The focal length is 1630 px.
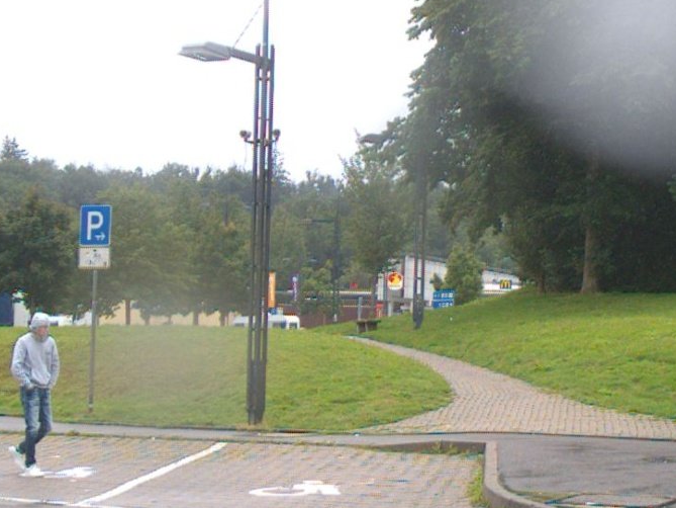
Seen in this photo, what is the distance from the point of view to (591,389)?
25987mm

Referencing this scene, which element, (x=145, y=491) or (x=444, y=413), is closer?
(x=145, y=491)

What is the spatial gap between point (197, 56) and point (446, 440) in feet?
20.8

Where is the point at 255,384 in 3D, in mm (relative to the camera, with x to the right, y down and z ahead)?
(-1177, 1757, 23230)

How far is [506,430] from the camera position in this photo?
20.5 meters

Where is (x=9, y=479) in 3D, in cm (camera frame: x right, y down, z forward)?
(-343, 224, 1711)

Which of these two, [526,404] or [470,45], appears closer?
[526,404]

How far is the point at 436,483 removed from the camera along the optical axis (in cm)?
1594

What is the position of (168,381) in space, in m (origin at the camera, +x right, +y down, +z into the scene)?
(-2.88, 2.05, 27.74)

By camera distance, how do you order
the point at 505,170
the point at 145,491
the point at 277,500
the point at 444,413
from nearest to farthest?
the point at 277,500 → the point at 145,491 → the point at 444,413 → the point at 505,170

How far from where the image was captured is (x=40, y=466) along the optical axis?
1718 centimetres

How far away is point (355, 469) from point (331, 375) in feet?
29.8

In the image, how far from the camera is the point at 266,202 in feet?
76.8

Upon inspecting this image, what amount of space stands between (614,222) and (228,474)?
30.6 metres

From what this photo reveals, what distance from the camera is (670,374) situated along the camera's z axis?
89.8 ft

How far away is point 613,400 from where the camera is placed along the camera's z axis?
24.3 m

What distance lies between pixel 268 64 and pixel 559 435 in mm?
6914

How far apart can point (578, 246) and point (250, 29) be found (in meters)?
29.1

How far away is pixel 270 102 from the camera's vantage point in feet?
76.5

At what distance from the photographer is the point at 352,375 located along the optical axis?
86.6 feet

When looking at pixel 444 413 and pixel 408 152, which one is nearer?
pixel 444 413

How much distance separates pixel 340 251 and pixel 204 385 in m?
48.5

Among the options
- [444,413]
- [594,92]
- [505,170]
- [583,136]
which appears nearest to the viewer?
[444,413]
